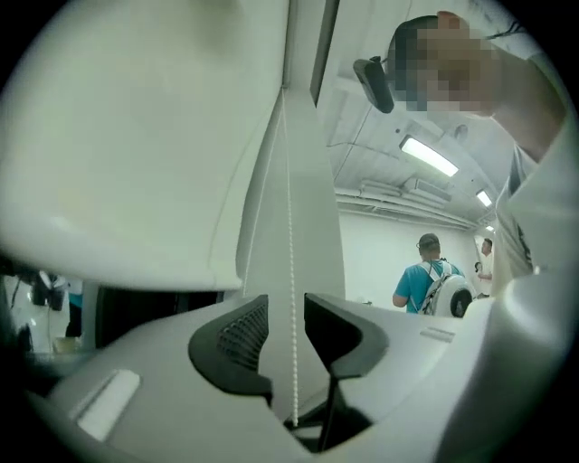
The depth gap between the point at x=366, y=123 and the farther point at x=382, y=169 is 56 cm.
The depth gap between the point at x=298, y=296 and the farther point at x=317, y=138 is 20 cm.
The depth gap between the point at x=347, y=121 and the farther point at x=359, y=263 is 70 cm.
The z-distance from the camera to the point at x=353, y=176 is 198 cm.
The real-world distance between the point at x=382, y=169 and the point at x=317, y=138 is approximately 197 cm.
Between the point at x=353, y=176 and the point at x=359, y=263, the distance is 137 cm.
